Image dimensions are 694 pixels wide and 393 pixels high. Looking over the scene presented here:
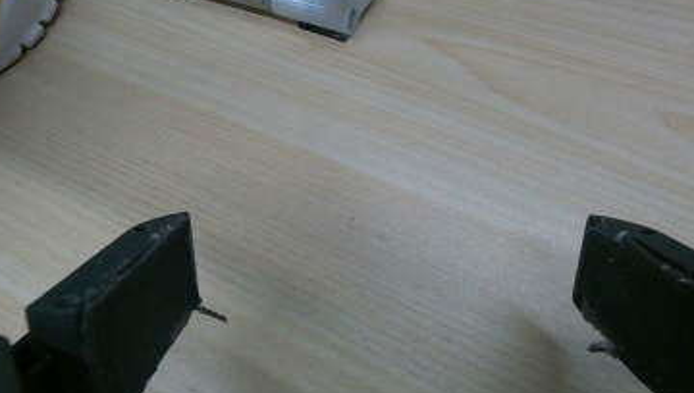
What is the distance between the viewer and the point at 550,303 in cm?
11.1

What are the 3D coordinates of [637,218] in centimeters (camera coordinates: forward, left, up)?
(12.4, -8.6, -0.7)

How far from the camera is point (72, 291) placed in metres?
0.059

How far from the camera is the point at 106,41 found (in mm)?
178

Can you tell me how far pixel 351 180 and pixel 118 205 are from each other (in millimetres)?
75

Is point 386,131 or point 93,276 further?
point 386,131

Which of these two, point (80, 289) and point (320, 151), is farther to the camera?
point (320, 151)

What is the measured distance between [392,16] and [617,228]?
13.3 centimetres

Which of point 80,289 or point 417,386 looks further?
point 417,386

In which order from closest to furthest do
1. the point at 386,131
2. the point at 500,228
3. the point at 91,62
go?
the point at 500,228 < the point at 386,131 < the point at 91,62

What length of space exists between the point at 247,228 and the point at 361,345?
0.160 ft

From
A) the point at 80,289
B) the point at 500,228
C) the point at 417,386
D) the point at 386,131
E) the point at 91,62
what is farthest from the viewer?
the point at 91,62

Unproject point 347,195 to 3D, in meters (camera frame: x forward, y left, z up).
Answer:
(0.132, 0.000, 0.000)

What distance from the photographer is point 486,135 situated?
14.3 centimetres

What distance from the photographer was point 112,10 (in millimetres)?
190

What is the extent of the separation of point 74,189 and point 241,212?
0.059 metres

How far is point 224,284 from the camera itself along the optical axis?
0.387 ft

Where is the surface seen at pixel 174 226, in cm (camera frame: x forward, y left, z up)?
(7.9, 3.3, -0.6)

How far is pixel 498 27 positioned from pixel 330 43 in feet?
0.227

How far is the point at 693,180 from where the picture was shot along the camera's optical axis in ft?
0.427

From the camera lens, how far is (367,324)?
0.110 m

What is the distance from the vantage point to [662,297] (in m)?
0.069

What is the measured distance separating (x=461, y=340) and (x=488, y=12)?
0.453 feet
